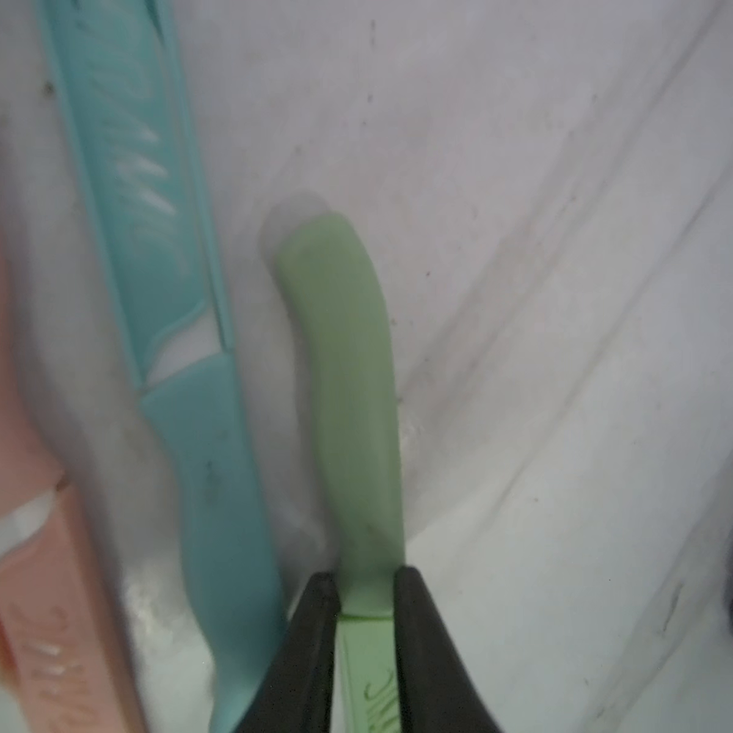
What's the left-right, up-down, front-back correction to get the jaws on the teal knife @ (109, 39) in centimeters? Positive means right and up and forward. -4.1, 10.1, 1.6
